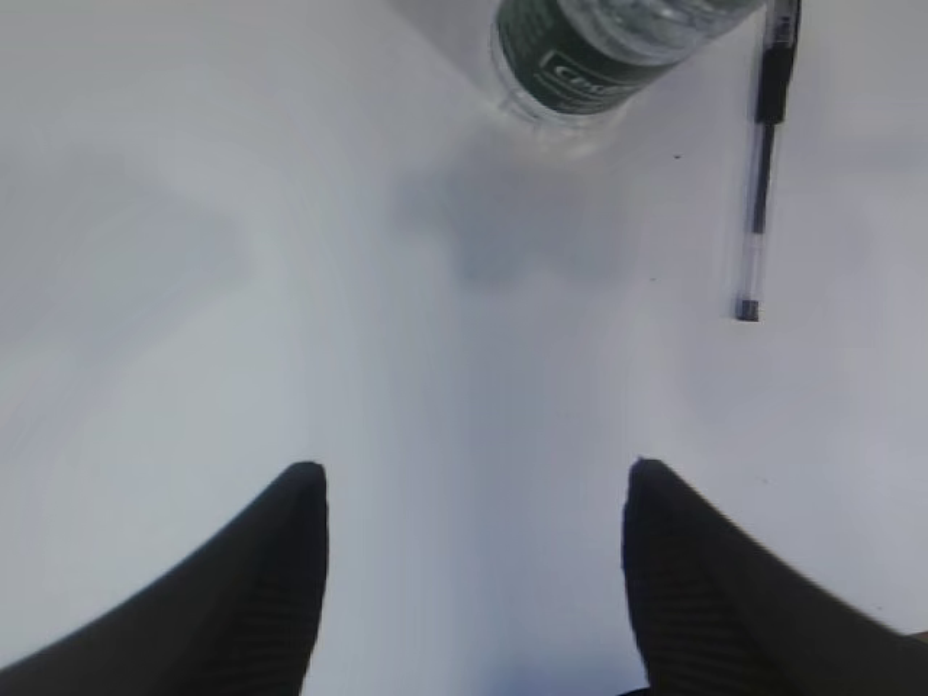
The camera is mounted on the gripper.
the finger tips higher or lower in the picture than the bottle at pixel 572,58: lower
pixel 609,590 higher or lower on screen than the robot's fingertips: lower
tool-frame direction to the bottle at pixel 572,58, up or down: up
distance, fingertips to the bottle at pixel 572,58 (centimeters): 14.9
